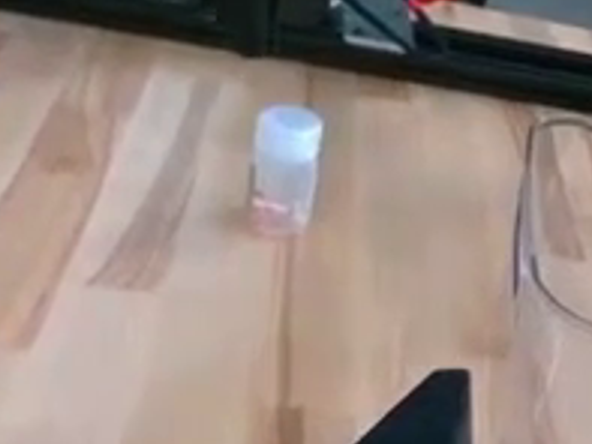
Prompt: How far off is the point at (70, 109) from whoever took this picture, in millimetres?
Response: Roughly 602 millimetres.

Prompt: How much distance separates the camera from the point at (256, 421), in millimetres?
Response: I'd estimate 402 millimetres.

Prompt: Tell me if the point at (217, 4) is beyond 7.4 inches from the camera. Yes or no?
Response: Yes.

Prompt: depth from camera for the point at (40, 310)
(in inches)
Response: Close to 17.6 inches.

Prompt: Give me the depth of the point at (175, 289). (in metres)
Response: It's 0.470 metres away.

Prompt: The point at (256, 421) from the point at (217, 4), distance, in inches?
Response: I get 7.1 inches.

